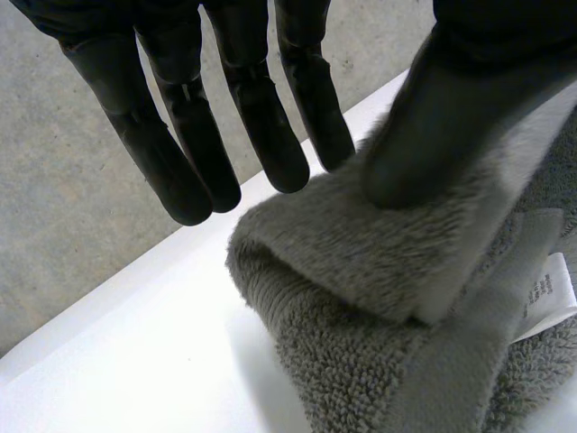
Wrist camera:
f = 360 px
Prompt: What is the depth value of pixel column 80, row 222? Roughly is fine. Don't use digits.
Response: Twenty-two inches.

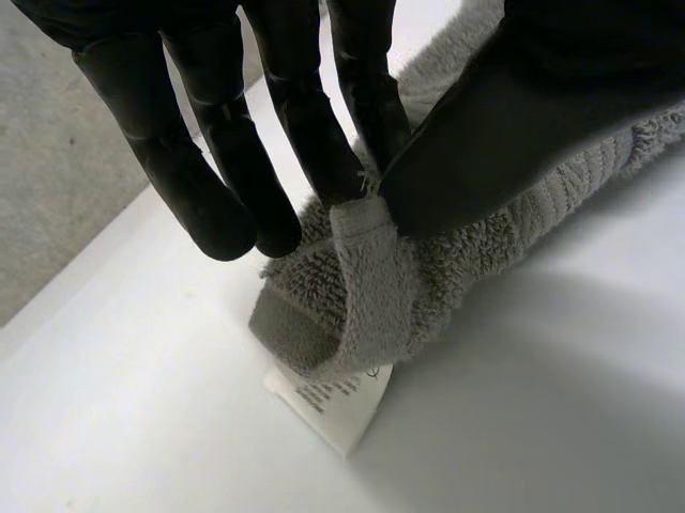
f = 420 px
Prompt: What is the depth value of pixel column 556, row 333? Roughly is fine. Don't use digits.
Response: Five inches.

